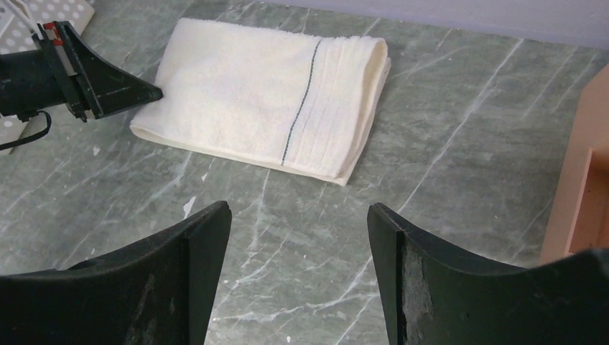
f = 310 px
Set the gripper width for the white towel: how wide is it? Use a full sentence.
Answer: The width of the white towel is 16.0 cm.
